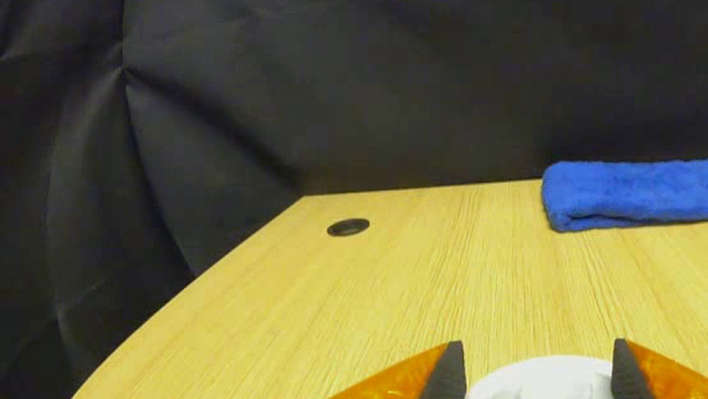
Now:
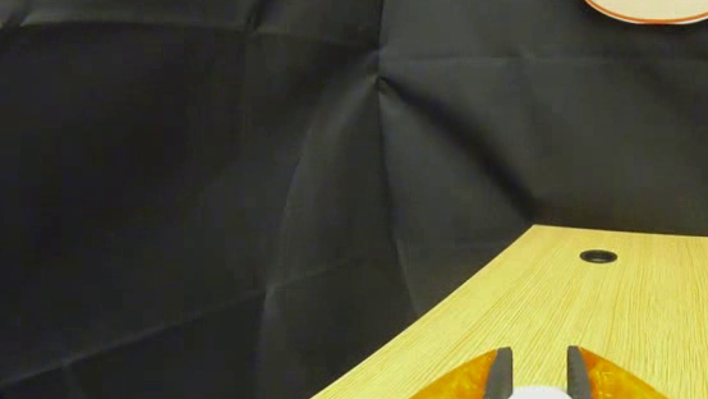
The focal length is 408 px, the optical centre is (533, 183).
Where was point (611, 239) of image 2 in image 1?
[376, 202]
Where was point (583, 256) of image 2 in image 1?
[331, 229]
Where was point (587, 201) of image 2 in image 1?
[346, 161]
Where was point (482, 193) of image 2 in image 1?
[238, 171]
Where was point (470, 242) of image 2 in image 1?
[241, 227]
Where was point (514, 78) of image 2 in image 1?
[247, 40]
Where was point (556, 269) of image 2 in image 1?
[293, 250]
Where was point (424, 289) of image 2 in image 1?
hidden
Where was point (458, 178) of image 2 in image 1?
[211, 160]
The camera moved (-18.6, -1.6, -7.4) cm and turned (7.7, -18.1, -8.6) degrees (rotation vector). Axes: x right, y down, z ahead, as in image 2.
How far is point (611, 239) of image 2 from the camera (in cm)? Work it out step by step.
Same point in image 1: (376, 202)
Lens distortion: too large to triangulate
Depth ~ 66.4 cm
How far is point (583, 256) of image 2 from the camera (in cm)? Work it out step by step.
Same point in image 1: (331, 229)
Lens distortion: too large to triangulate
Depth ~ 59.5 cm
